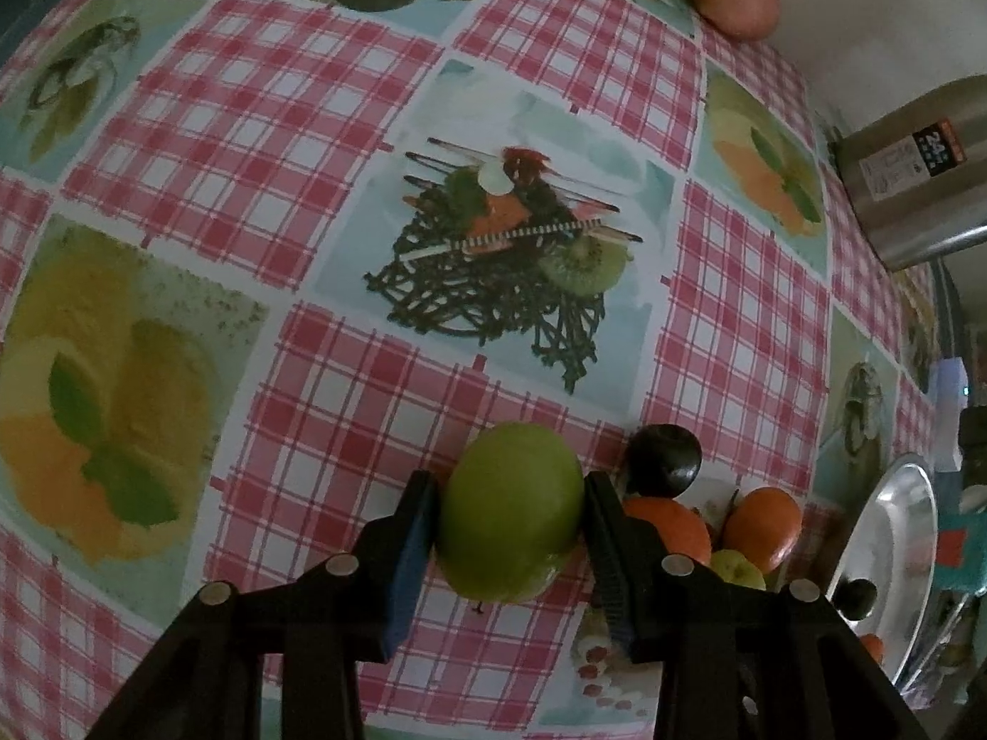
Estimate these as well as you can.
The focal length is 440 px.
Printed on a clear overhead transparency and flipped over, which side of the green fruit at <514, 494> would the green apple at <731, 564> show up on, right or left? left
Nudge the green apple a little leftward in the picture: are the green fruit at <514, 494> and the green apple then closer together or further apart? closer together
